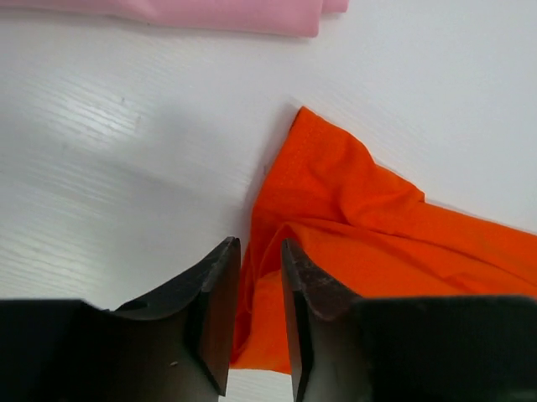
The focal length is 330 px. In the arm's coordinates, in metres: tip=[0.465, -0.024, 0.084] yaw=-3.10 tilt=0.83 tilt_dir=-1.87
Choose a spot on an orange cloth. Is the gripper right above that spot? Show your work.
Orange cloth: pixel (362, 221)
Spot straight below the gripper: (226, 218)
Offset right in the image ≈ 0.098 m
Offset up in the image ≈ -0.006 m
Image right, in the arm's axes = (cos(yaw), sin(yaw)) = (cos(-3.10), sin(-3.10)) = (-0.999, -0.042)
Image up, in the arm's axes = (-sin(yaw), cos(yaw)) = (0.042, -0.999)
Move = offset right × image right + offset up × image up = 0.098 × (-0.999, -0.042) + (-0.006) × (0.042, -0.999) = (-0.098, 0.002) m
Goal = tip + move = (0.465, -0.024) + (-0.098, 0.002) = (0.367, -0.022) m
Length of the move = √((-0.098)² + 0.002²) = 0.098 m
Lined up (within 0.02 m)? 0.098 ≥ 0.02, so no
